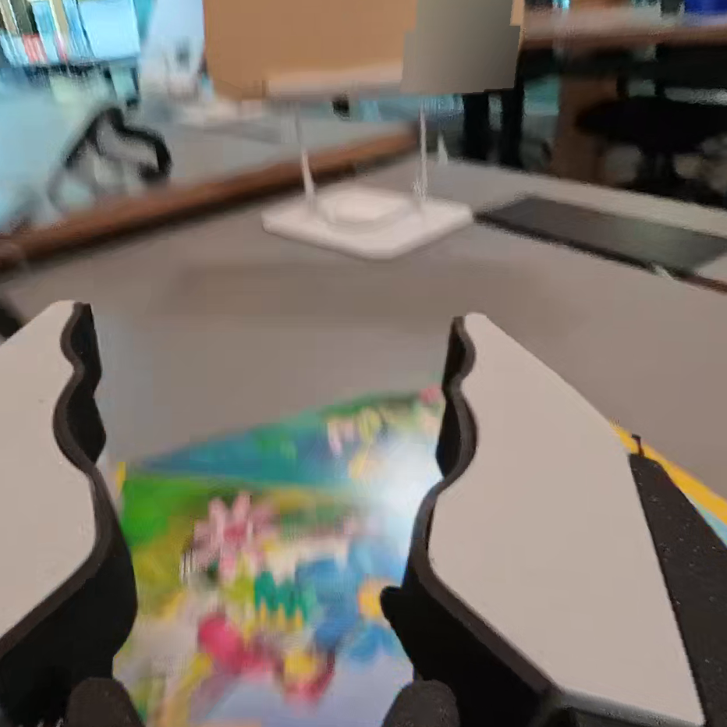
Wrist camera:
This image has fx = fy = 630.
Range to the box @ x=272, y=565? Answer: roughly 24.4 centimetres
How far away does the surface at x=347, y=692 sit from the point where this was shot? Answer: roughly 20.2 centimetres
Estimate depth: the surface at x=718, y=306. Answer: roughly 54.1 centimetres
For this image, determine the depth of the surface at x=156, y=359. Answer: roughly 50.8 centimetres
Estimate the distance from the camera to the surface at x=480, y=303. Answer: roughly 56.8 centimetres
